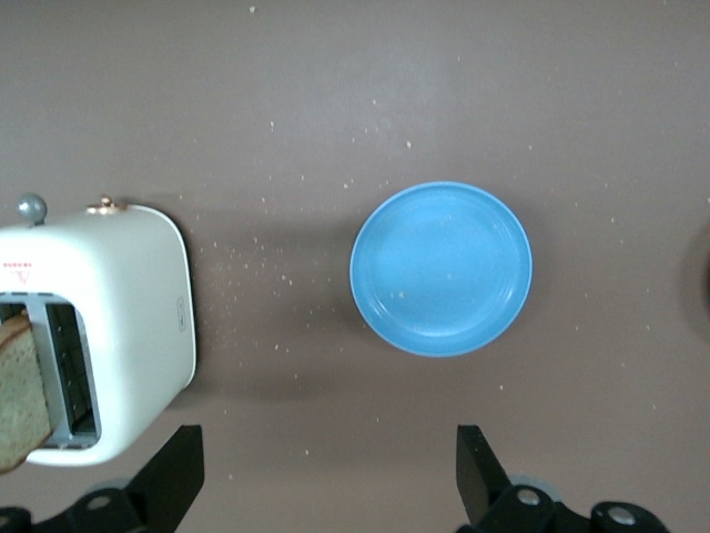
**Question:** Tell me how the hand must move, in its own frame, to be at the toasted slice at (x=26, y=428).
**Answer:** 26.8 centimeters to the left, 8.5 centimeters down, 18.5 centimeters forward

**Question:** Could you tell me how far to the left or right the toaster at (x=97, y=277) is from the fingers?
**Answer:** 20.5 centimeters to the left

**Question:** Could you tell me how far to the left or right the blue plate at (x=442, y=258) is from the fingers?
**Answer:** 10.4 centimeters to the right

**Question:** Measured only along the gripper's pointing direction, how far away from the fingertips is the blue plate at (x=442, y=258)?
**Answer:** about 32.7 centimeters

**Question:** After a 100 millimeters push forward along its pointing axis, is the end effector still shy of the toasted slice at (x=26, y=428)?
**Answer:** yes

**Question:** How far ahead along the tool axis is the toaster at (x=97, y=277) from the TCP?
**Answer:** about 19.0 centimeters

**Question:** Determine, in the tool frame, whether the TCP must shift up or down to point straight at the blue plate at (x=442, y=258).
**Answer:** up

